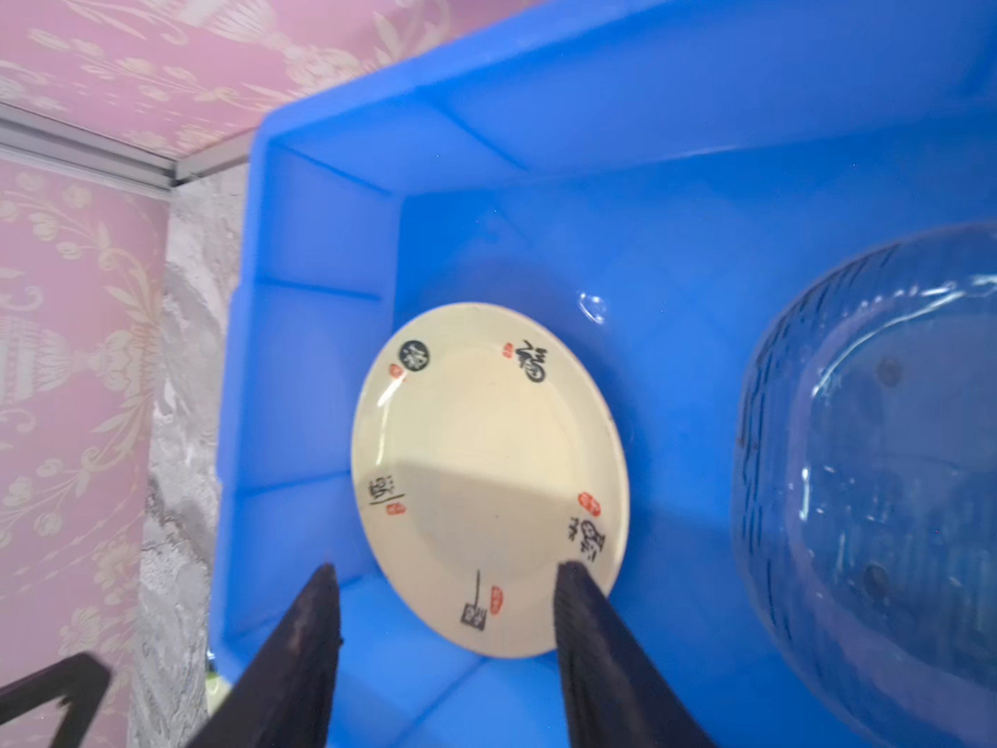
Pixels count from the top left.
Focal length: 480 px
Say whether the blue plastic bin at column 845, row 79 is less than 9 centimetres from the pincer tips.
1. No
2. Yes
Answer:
1
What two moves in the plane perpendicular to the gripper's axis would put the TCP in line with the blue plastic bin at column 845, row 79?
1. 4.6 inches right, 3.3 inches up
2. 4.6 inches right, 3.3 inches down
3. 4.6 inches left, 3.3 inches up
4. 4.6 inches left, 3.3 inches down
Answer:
1
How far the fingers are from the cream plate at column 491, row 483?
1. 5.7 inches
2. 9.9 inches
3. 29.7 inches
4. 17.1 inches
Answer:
1
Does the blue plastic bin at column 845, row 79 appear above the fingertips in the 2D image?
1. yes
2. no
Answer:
1
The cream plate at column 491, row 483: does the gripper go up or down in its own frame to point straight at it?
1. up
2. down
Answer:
2
